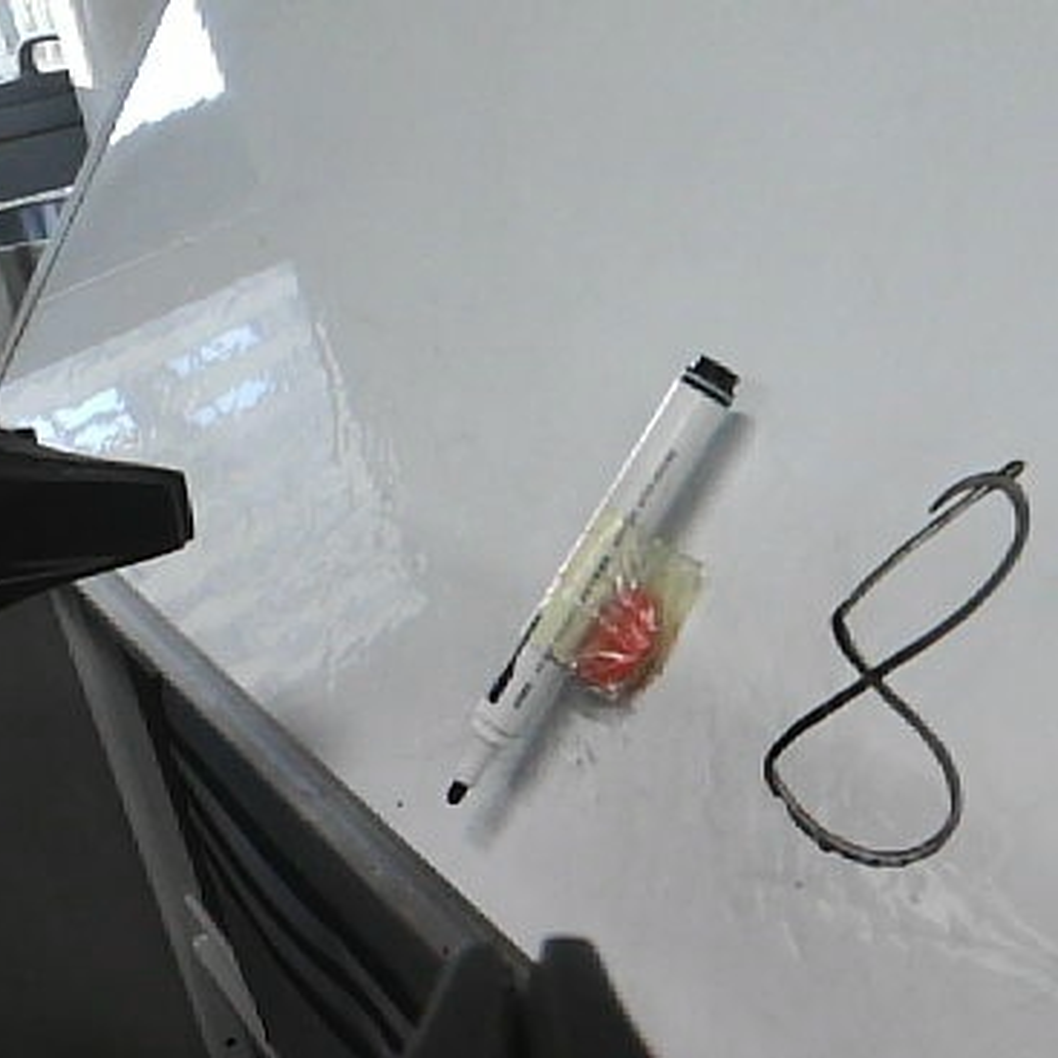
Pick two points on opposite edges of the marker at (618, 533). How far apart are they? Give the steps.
Actual size ≈ 14.8 cm
Opposite edges: (455, 802), (722, 363)
Apparent size = √((722 − 455)² + (802 − 363)²) = 514 px
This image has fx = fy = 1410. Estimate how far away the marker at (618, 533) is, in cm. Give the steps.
Depth = focal length × actual size / apparent size = 1410 × 14.8 / 514 = 40.6 cm
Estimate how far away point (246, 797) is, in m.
0.554
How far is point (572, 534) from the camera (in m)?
0.428
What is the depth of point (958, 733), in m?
0.302
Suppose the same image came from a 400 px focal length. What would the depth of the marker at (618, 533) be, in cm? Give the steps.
Depth = focal length × actual size / apparent size = 400 × 14.8 / 514 = 11.5 cm
